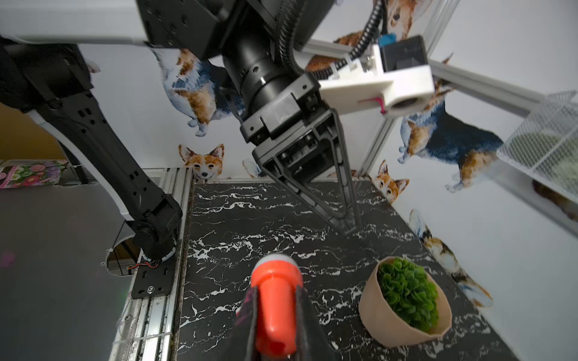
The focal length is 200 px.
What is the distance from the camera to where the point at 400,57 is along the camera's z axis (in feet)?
0.49

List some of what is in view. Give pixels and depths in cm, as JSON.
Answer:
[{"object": "red stamp", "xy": [275, 313], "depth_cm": 7.7}, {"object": "potted green plant", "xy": [406, 297], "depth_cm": 37.8}]

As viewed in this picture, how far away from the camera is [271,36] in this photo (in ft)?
0.59

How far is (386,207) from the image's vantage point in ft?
2.44

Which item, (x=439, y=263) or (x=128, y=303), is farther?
(x=439, y=263)

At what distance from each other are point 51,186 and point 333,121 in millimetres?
769

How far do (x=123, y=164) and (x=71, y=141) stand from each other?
0.207 feet

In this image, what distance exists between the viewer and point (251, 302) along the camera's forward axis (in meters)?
0.08

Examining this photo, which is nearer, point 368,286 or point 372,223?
point 368,286

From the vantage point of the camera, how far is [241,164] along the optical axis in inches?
29.23

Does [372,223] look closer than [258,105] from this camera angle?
No

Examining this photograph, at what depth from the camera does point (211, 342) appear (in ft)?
1.21

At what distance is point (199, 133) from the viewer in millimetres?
639

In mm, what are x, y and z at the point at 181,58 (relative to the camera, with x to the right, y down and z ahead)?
(-249, -293, 509)

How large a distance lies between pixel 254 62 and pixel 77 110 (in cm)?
26.2

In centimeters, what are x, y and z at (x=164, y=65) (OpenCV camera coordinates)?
(-29.3, -27.7, 51.1)

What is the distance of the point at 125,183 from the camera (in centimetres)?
32.5

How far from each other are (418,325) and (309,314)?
0.43 metres
